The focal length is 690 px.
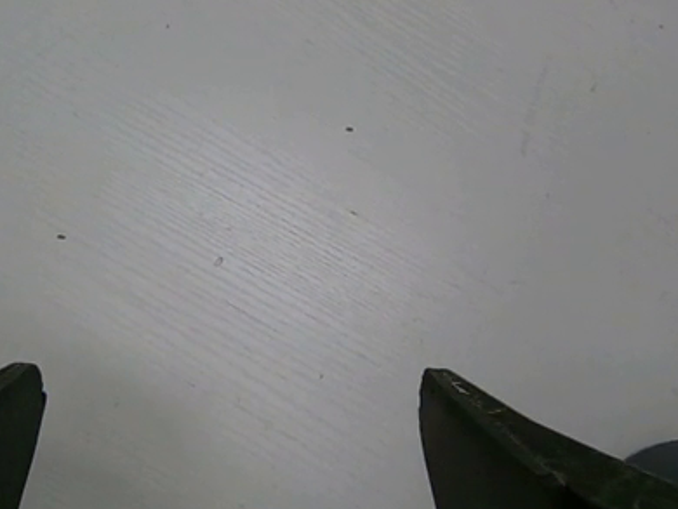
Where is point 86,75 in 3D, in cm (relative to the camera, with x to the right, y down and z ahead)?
(-12.3, -8.7, 32.4)

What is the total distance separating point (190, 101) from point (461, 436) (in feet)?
0.860

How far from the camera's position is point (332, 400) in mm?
337

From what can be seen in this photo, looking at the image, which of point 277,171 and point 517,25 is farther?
point 517,25

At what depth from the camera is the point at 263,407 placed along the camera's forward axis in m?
0.325

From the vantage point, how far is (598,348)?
1.289 ft

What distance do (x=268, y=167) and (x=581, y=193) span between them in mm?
181

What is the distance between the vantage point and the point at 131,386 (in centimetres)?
30.6

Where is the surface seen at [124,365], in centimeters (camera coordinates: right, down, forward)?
(-10.0, 5.2, 30.7)

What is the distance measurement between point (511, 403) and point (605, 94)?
19.0 cm

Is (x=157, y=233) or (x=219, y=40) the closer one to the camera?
(x=157, y=233)

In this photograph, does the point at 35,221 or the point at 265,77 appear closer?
the point at 35,221

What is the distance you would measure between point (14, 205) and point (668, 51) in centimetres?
38.6

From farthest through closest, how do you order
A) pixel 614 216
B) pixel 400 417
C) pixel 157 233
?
pixel 614 216 → pixel 400 417 → pixel 157 233

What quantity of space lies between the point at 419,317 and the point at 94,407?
16.9cm

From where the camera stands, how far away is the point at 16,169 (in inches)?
12.03

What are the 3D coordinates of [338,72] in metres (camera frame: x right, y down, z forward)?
(-0.002, -0.095, 0.369)

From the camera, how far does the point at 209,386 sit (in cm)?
31.8

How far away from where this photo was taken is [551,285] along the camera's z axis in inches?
15.35

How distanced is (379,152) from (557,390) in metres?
0.159

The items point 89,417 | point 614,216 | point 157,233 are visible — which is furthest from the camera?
point 614,216

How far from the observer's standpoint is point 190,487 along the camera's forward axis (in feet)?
1.008

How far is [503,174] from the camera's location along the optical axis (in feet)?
1.284
